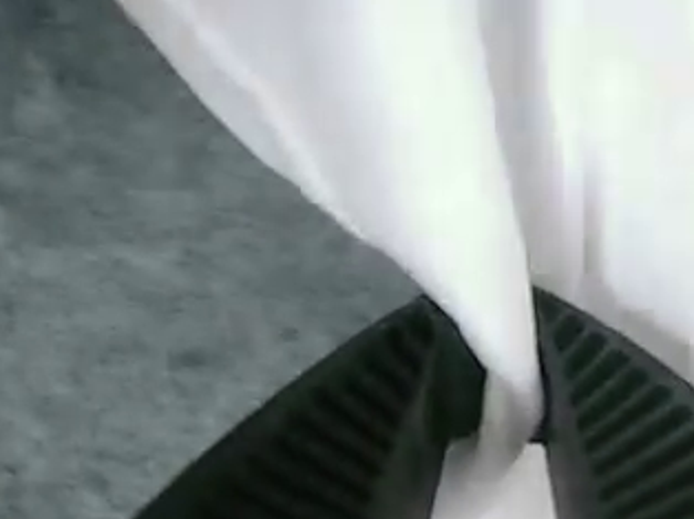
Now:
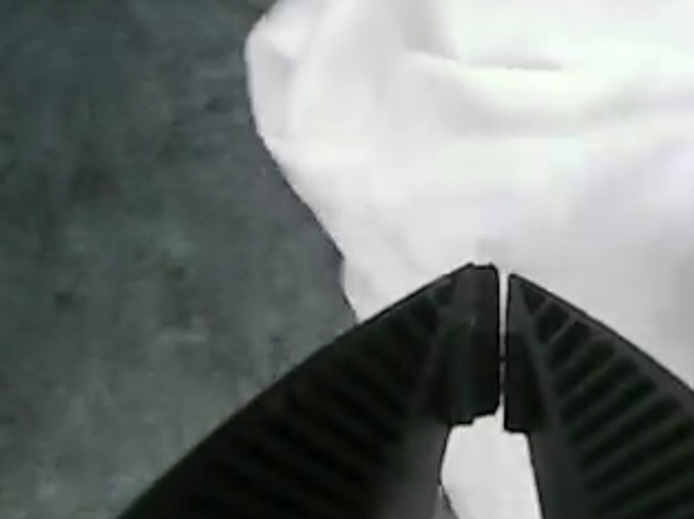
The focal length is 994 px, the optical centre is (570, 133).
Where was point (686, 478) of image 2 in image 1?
on the gripper
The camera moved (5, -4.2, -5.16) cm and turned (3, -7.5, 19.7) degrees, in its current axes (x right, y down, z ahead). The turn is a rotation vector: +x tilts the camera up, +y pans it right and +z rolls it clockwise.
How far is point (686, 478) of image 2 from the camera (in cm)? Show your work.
Same point in image 1: it moves with the camera, so can't triangulate
Estimated depth ≈ 9.4 cm
